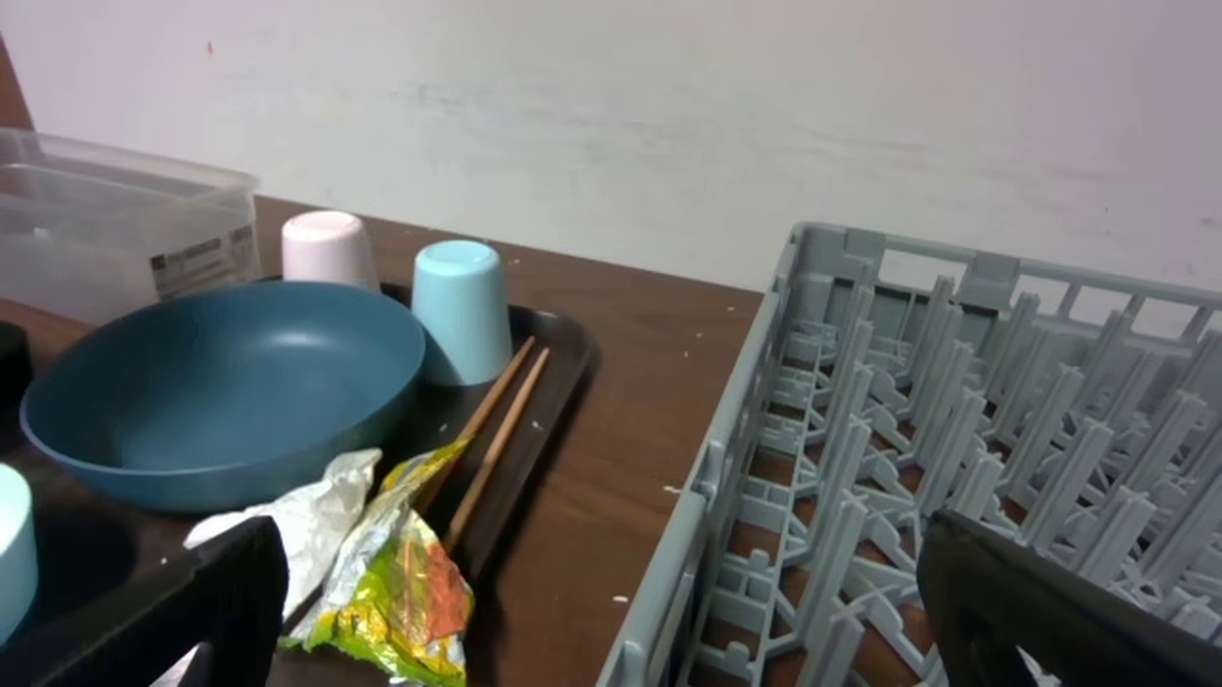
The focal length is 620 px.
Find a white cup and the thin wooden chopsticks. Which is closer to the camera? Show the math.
White cup: pixel (327, 250), depth: about 44.1 cm
Thin wooden chopsticks: pixel (510, 424), depth: about 38.6 cm
Compare the depths: 38.6 < 44.1
Answer: thin wooden chopsticks
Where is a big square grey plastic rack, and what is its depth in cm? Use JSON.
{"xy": [955, 439], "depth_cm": 31.0}
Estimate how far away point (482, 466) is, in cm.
35.0
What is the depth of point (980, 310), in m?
0.474
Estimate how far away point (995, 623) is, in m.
0.078
